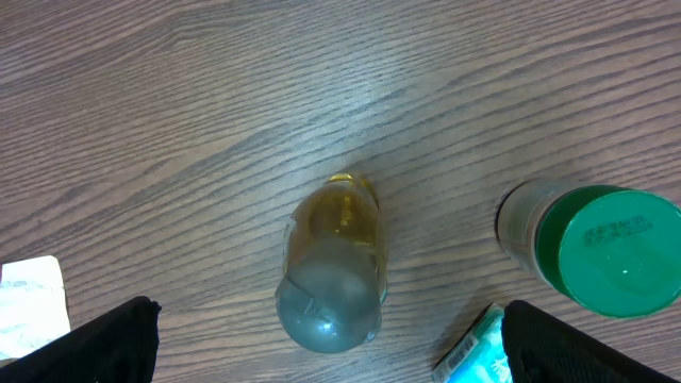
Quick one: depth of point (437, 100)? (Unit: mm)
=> 249 millimeters
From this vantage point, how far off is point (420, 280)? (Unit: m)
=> 0.262 meters
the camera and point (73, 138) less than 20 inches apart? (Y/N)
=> Y
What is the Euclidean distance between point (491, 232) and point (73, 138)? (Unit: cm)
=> 33.1 centimeters
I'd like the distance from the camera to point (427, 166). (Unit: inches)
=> 10.0 inches
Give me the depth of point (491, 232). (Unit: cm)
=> 25.5 centimeters
